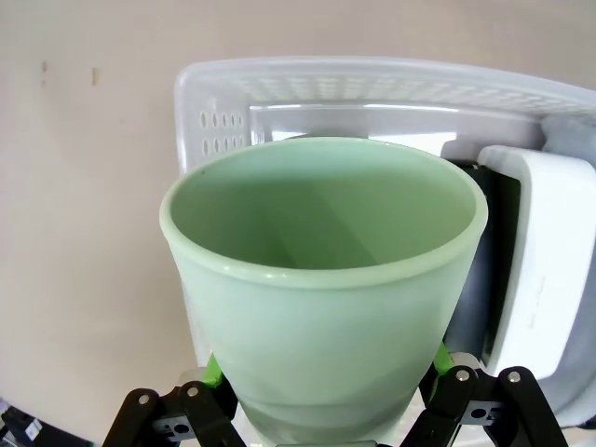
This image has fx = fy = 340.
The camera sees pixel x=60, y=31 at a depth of 6.8 inches.
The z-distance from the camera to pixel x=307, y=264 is 5.6 inches.
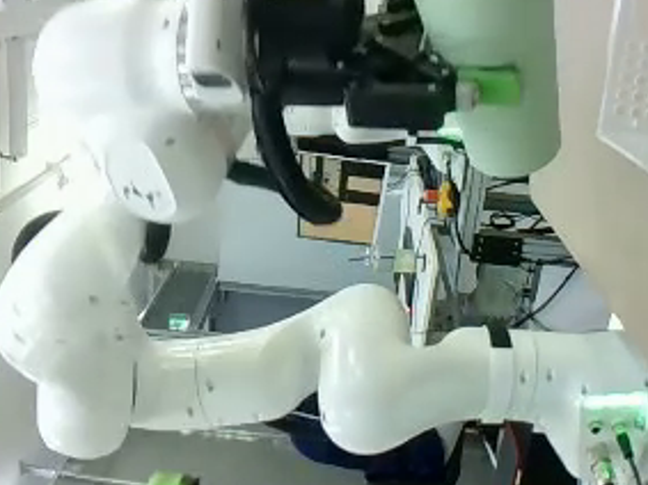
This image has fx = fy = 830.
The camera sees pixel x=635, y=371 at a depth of 34.3 inches.
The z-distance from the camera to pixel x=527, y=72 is 18.6 inches.
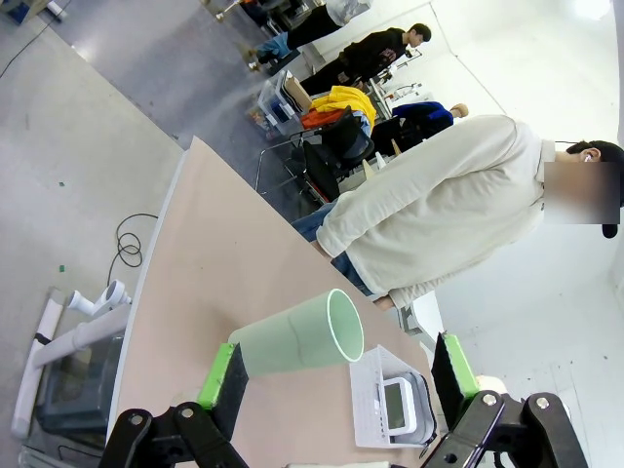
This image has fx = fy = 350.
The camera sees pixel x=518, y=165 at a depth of 27.2 inches.
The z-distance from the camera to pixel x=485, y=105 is 166.3 inches.
